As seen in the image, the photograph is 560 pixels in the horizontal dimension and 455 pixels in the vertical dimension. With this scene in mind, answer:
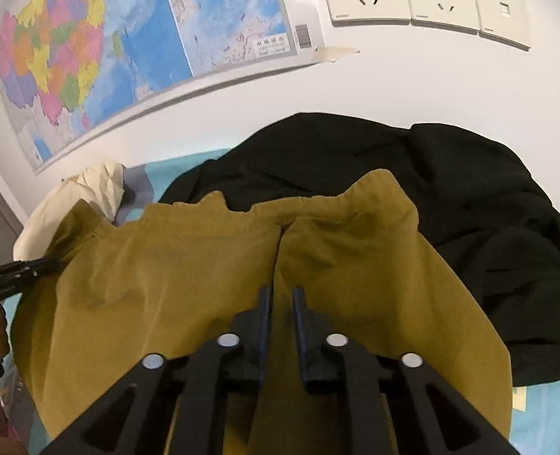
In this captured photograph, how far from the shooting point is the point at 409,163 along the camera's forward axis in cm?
21.1

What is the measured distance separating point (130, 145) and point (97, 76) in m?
0.149

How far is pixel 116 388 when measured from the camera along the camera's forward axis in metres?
0.049

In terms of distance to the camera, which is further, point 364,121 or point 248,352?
point 364,121

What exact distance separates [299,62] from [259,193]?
0.510 feet

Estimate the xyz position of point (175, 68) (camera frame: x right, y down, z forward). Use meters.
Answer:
(-0.138, -0.210, 0.257)

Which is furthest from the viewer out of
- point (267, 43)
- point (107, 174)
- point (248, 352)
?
point (107, 174)

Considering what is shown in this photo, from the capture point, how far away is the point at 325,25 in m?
0.192

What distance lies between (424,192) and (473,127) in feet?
0.498

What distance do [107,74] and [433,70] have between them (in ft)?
1.494

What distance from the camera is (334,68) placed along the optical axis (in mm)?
227

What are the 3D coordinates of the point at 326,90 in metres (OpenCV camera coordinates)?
(0.053, -0.156, 0.249)

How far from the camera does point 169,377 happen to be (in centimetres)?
6.0

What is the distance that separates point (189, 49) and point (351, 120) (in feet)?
0.720

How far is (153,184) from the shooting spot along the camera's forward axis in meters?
0.386

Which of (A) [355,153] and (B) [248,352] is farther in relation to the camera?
(A) [355,153]

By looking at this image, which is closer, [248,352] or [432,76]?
[248,352]

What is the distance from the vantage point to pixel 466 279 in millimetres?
126

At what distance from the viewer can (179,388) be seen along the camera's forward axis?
6.1 centimetres

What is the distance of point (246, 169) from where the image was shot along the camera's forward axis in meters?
0.281

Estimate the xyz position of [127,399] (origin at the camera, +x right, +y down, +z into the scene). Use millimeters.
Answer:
(-44, 49, 48)

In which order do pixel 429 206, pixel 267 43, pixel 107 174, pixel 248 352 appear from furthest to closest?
pixel 107 174 > pixel 267 43 > pixel 429 206 > pixel 248 352

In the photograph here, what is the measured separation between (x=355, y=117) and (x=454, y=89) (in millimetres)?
131
